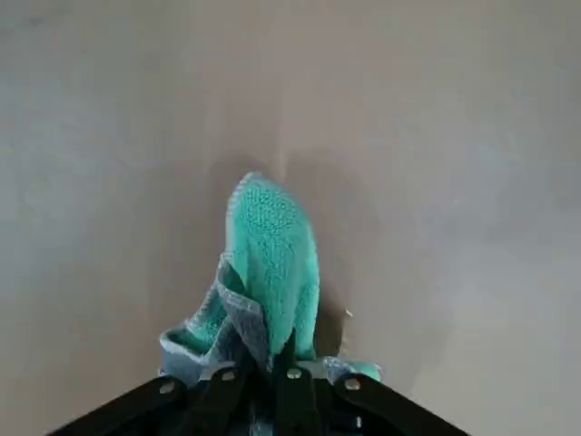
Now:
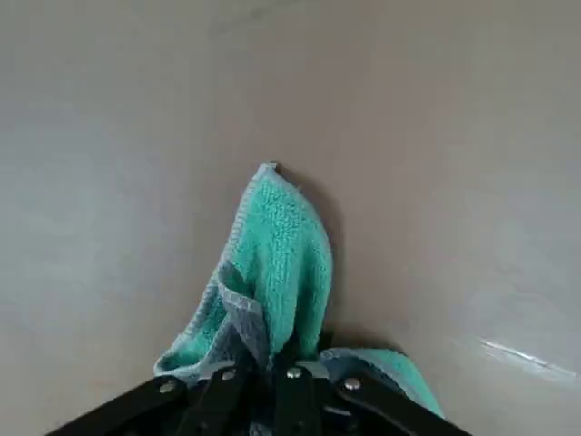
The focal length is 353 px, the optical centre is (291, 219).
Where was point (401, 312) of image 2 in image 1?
[190, 266]
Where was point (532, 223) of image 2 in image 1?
hidden
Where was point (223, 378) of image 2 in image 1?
on the gripper
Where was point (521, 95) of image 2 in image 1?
[252, 95]
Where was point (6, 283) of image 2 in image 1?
out of view
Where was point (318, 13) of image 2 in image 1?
[76, 21]
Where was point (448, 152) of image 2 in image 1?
[203, 141]
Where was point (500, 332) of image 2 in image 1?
hidden
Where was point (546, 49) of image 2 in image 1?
[264, 57]
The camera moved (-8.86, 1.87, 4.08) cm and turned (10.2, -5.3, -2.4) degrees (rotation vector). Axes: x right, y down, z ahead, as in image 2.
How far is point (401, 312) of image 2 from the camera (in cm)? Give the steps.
Same point in image 1: (190, 266)
Lens distortion: small
Without the rotation = (190, 266) rotated by (-10.2, 5.3, 2.4) degrees = (218, 327)
Parallax in x = 218 − 401 = -183 px
Pixels from centre = 218 − 291 = -73 px
Depth = (focal length × move right − pixels from centre × move ahead) / parallax = (353 × (-8.86) − (-73) × 4.08) / (-183) = (-3127.58 − (-297.84)) / (-183) = -2829.74 / (-183) = 15.5 cm
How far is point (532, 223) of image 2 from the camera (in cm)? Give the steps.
Same point in image 1: hidden, so can't triangulate
Depth ≈ 14.0 cm
